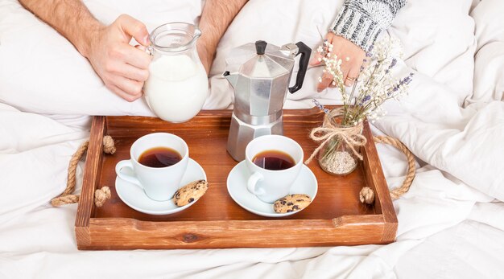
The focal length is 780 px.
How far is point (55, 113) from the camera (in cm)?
135.8
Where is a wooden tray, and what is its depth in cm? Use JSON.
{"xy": [217, 203], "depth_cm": 121.8}
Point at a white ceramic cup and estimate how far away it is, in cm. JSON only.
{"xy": [155, 175], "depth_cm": 115.0}
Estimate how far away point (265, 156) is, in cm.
121.3
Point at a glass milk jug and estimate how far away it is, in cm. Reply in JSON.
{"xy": [175, 73], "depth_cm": 124.0}
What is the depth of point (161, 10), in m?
1.457
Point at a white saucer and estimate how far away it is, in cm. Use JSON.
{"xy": [153, 205], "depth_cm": 119.4}
